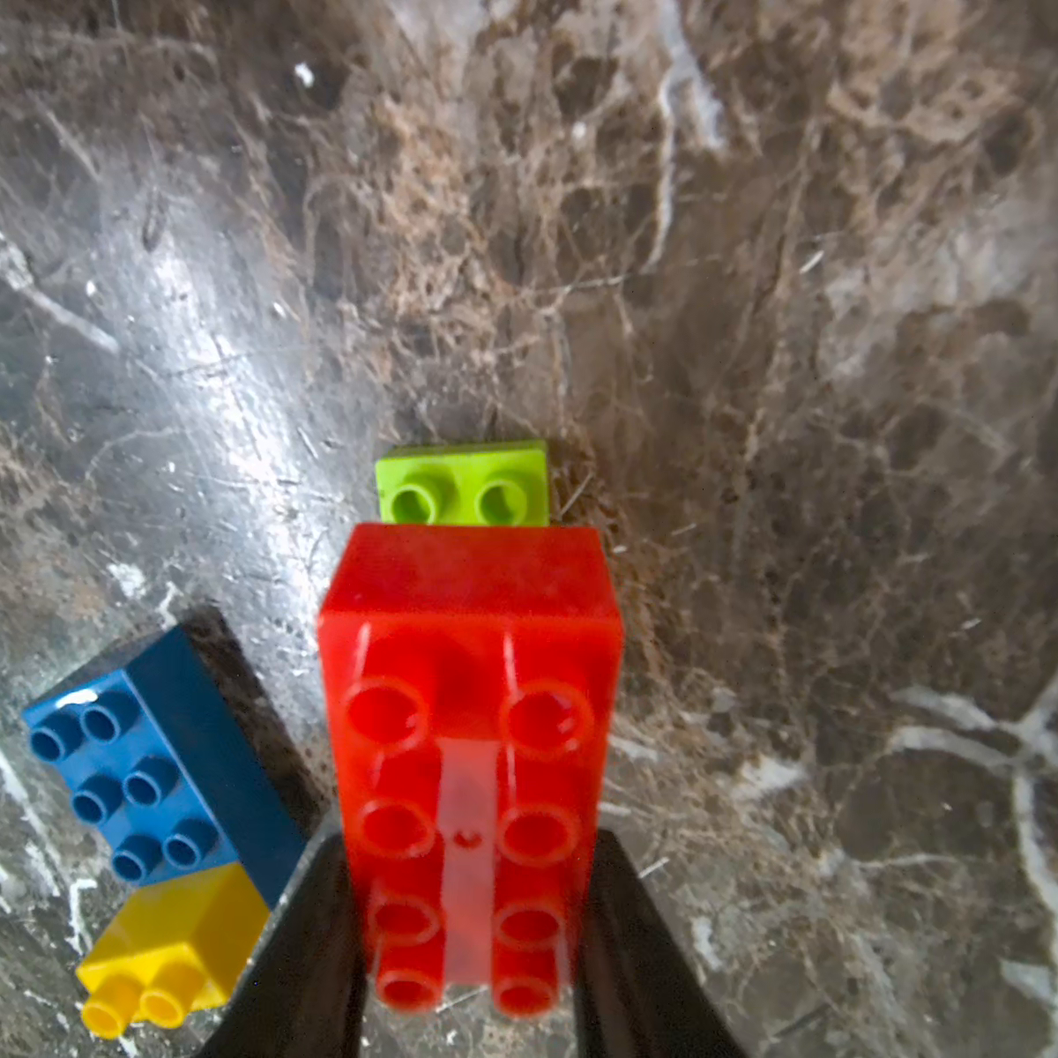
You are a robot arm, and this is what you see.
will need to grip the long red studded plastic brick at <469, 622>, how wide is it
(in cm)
That'd be about 3.1 cm.
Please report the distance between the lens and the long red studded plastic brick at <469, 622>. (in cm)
That's 6.2 cm.
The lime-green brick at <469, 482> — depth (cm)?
The camera is 10.8 cm from the lime-green brick at <469, 482>.
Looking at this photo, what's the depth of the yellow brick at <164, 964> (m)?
Roughly 0.120 m.
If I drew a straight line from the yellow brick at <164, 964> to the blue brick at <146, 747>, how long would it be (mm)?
About 40 mm apart.
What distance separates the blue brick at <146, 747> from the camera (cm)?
That's 12.9 cm.
